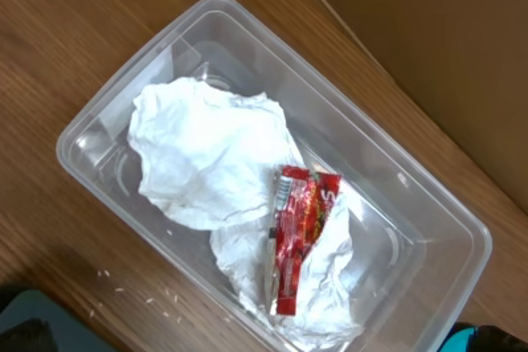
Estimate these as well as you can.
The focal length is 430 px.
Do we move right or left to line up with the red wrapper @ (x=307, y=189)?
Right

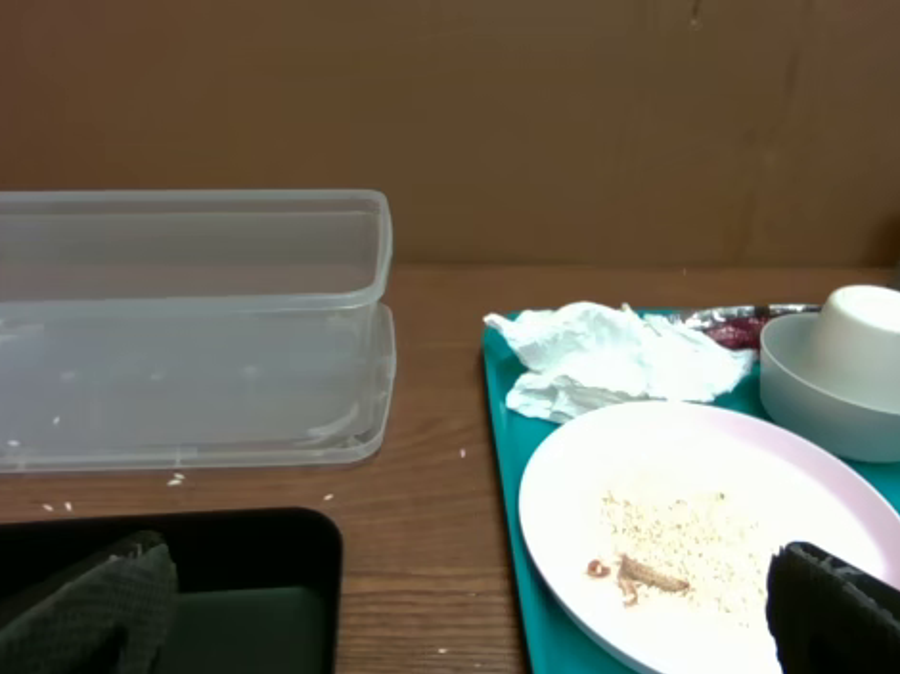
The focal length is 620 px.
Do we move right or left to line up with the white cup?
Right

